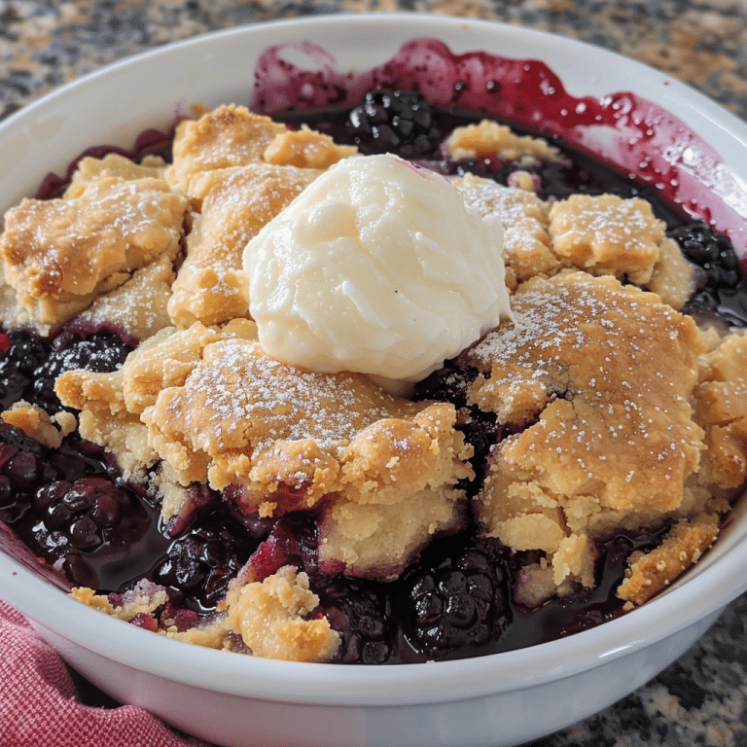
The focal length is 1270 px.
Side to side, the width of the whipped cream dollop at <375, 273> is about 5.6 centimeters.
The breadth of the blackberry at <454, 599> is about 2.4 centimeters.
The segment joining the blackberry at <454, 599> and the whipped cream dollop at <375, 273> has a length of 7.2 centimeters.
